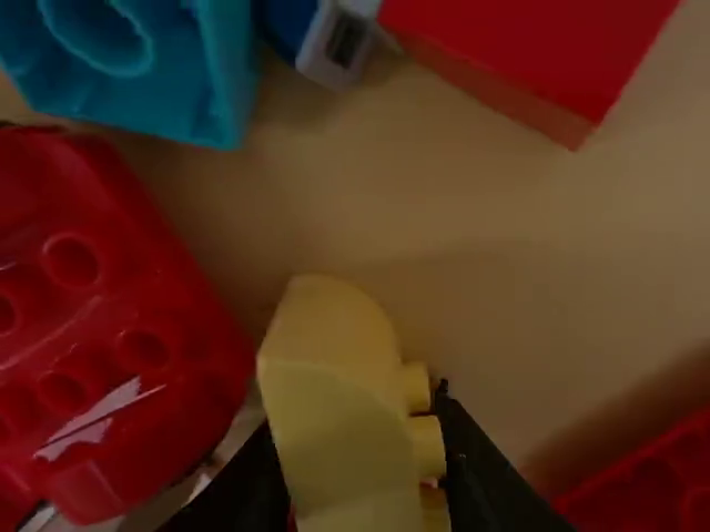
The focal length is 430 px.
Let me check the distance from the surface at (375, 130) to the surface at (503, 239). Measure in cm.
Estimated: 3.2 centimeters.
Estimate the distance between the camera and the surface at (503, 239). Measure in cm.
About 8.4 centimeters from the camera.
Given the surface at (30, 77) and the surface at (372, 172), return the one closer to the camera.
Looks like the surface at (30, 77).
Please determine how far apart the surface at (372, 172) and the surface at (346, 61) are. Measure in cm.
roughly 2.0 centimeters
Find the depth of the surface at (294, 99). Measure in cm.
7.6 centimeters.
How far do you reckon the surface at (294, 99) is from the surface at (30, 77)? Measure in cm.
Roughly 3.8 centimeters in a straight line.
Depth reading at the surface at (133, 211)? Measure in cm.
6.5 centimeters or so.
